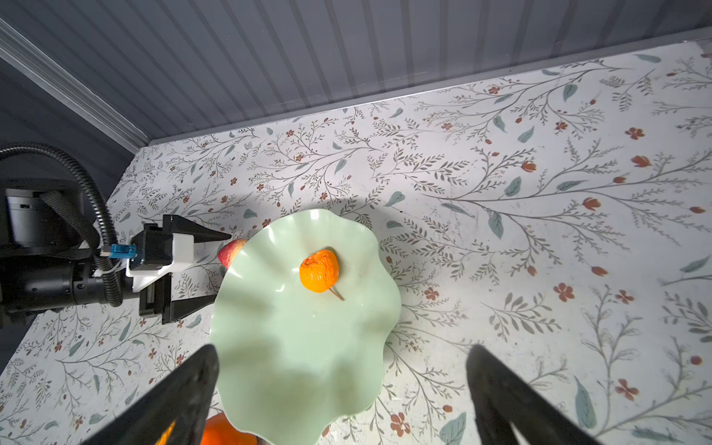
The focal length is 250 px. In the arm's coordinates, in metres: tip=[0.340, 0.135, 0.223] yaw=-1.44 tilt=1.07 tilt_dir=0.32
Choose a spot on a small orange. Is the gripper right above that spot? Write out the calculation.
Small orange: pixel (320, 266)
Going straight down, the gripper lands at: (403, 377)
Offset right in the picture ≈ -0.081 m
Offset up in the picture ≈ 0.107 m
Picture right, in the arm's axes = (cos(yaw), sin(yaw)) = (cos(-1.44), sin(-1.44)) = (0.130, -0.991)
Picture up, in the arm's axes = (-sin(yaw), cos(yaw)) = (0.991, 0.130)
Move = offset right × picture right + offset up × picture up = -0.081 × (0.130, -0.991) + 0.107 × (0.991, 0.130) = (0.096, 0.094) m
Target = tip + move = (0.340, 0.135) + (0.096, 0.094) = (0.436, 0.229) m
Length of the move = √(0.096² + 0.094²) = 0.134 m
Lined up (within 0.02 m)? 0.134 ≥ 0.02, so no
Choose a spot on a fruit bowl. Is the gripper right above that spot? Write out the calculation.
Fruit bowl: pixel (297, 342)
Going straight down, the gripper lands at: (403, 377)
Offset right in the picture ≈ -0.126 m
Offset up in the picture ≈ 0.037 m
Picture right, in the arm's axes = (cos(yaw), sin(yaw)) = (cos(-1.44), sin(-1.44)) = (0.130, -0.991)
Picture up, in the arm's axes = (-sin(yaw), cos(yaw)) = (0.991, 0.130)
Move = offset right × picture right + offset up × picture up = -0.126 × (0.130, -0.991) + 0.037 × (0.991, 0.130) = (0.020, 0.130) m
Target = tip + move = (0.340, 0.135) + (0.020, 0.130) = (0.360, 0.265) m
Length of the move = √(0.020² + 0.130²) = 0.132 m
Lined up (within 0.02 m)? 0.132 ≥ 0.02, so no
